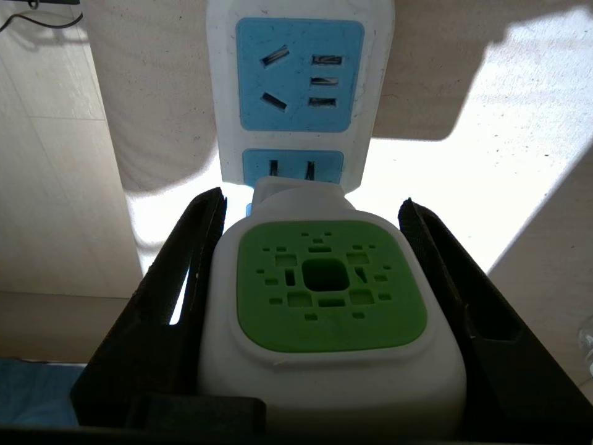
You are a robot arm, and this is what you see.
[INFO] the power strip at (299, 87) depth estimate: 4.3 inches.
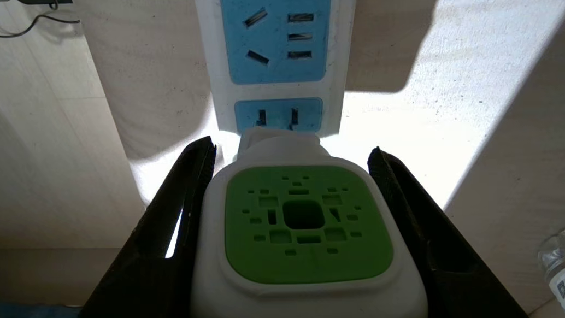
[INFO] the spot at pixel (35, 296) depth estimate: 64.4 inches.
